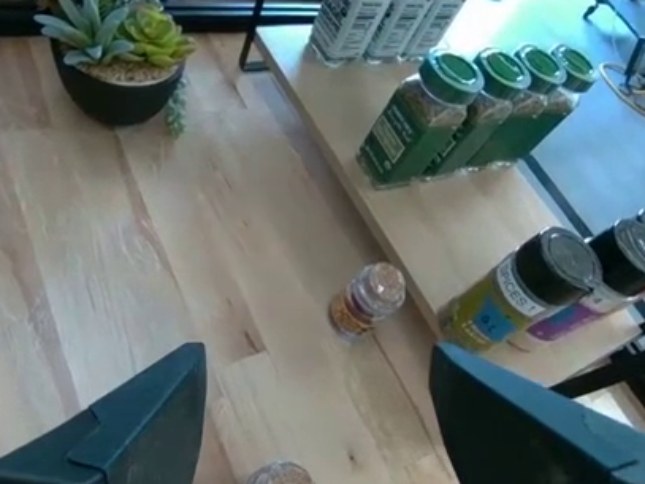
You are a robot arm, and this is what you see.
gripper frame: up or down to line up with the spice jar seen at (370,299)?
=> Down.
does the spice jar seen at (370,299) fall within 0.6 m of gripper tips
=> Yes.
